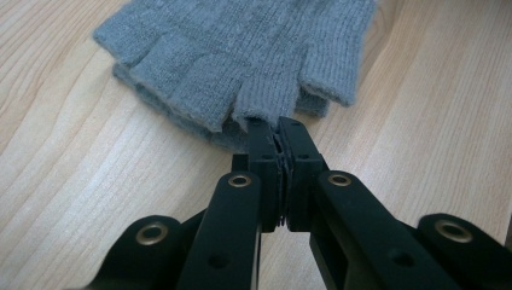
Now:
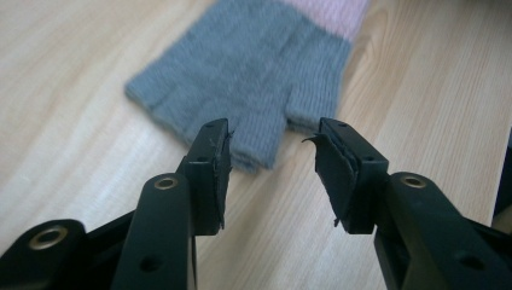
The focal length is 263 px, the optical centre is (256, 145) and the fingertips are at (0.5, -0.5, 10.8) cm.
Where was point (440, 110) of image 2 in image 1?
[457, 87]
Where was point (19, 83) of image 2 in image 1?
out of view
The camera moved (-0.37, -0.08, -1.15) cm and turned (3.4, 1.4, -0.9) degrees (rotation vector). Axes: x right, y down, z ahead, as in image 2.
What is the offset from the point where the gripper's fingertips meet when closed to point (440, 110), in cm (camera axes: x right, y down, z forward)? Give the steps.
In image 1: (457, 87)
Lens distortion: small
Corrected for the turn = (457, 87) rotated by (-3.4, -1.4, 0.9) degrees = (446, 107)
Parallax in x = 446 - 440 = 6 px, too small to triangulate
Depth ≈ 18.6 cm
Right of the camera ≈ 13.2 cm
Down from the camera ≈ -2.5 cm
Offset = (right, down, depth) - fingertips = (13.2, -2.5, 18.6) - (0.5, -0.5, 10.8) = (12.7, -2.0, 7.8) cm
Between the fingers? no
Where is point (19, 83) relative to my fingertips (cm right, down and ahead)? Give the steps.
In image 1: out of view, so can't triangulate
Depth ≈ 15.7 cm
Right of the camera ≈ -14.3 cm
Down from the camera ≈ -3.7 cm
Offset = (right, down, depth) - fingertips = (-14.3, -3.7, 15.7) - (0.5, -0.5, 10.8) = (-14.8, -3.2, 4.9) cm
Between the fingers? no
